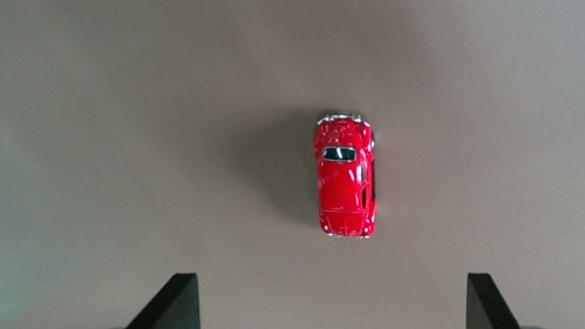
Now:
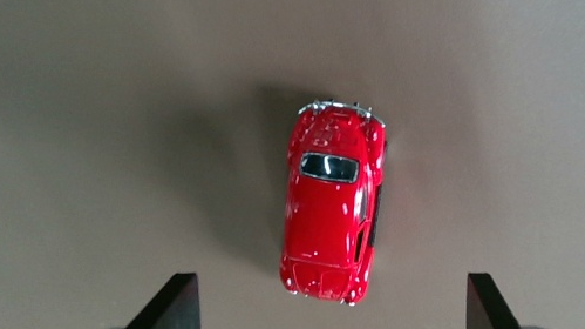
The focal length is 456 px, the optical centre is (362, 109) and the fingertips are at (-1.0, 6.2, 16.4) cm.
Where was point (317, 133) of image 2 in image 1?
[330, 135]
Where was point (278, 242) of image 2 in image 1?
[316, 205]
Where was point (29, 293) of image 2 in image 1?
[160, 259]
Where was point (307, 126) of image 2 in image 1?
[324, 131]
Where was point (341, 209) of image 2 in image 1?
[350, 178]
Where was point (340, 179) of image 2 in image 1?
[347, 160]
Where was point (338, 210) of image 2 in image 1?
[348, 179]
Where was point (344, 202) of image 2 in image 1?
[351, 174]
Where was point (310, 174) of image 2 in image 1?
[329, 159]
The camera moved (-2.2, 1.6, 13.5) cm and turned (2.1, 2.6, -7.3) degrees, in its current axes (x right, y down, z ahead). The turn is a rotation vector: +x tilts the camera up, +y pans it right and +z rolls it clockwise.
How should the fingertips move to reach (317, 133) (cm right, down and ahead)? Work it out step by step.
Same point in image 1: (330, 135)
Lens distortion: small, but the shift is too small to rely on once the turn is undone
Estimated depth ≈ 20.1 cm
Right of the camera = (x - centre x) × depth / focal length = (317 - 362) × 20.1 / 456 = -2.0 cm
Down from the camera = (y - centre y) × depth / focal length = (133 - 109) × 20.1 / 456 = 1.1 cm
From the fingertips = (right, down, depth) - fingertips = (-2.0, 1.1, 20.1) - (-1.0, 6.2, 16.4) = (-1.0, -5.1, 3.7) cm
Would the fingertips close on that exact spot? no
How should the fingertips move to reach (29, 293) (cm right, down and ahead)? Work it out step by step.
Same point in image 1: (160, 259)
Lens distortion: small
With the camera's turn undone = (160, 259) rotated by (-2.1, -2.6, 7.3) degrees = (113, 252)
Disparity in x = 113 - 29 = 84 px
Pixels from centre = 113 - 362 = -249 px
Depth = (focal length × move right - pixels from centre × move ahead) / disparity = (456 × (-2.2) - (-249) × 13.5) / 84 = (-1003.2 - (-3361.5)) / 84 = 2358.3 / 84 = 28.1 cm
Right of the camera ≈ -20.7 cm
Down from the camera ≈ 11.4 cm
From the fingertips = (right, down, depth) - fingertips = (-20.7, 11.4, 28.1) - (-1.0, 6.2, 16.4) = (-19.7, 5.2, 11.7) cm
Would the fingertips close on that exact spot? no
